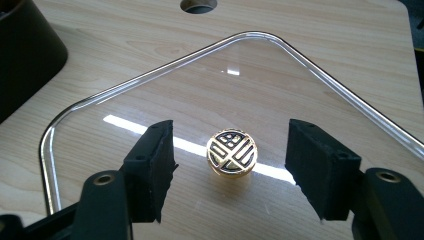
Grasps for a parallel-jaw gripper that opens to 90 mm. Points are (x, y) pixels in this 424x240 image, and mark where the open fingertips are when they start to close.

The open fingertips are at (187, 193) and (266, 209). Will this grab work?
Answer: No

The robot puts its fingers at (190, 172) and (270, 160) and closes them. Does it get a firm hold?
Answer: Yes

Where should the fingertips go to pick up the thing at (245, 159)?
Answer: [[193, 161], [267, 168]]

